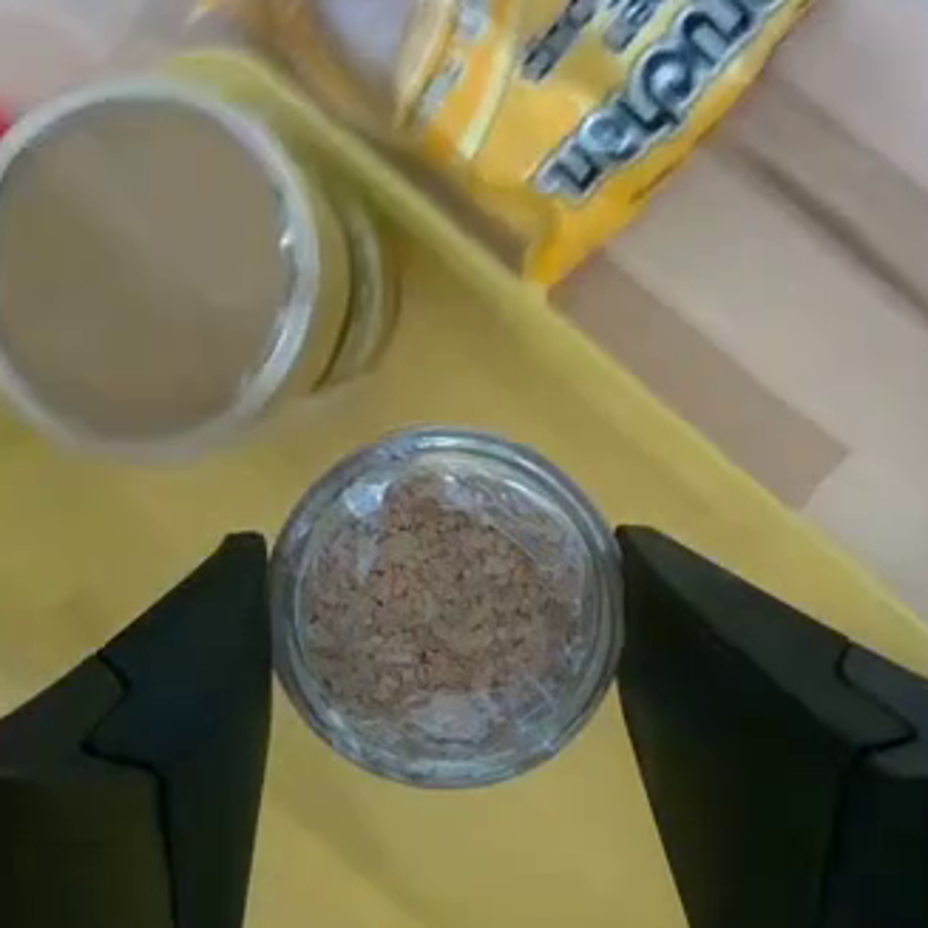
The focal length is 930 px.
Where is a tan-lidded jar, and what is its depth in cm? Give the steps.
Position in the image: (146, 259)
Edges: (43, 109), (240, 430)
Span in the image = √((240 − 43)² + (430 − 109)²) = 377 px
Physical span ≈ 5.6 cm
Depth = focal length × physical span / span in the image = 930 × 5.6 / 377 = 13.8 cm
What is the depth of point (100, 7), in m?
0.247
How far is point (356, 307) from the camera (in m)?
0.171
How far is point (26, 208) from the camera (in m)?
0.140
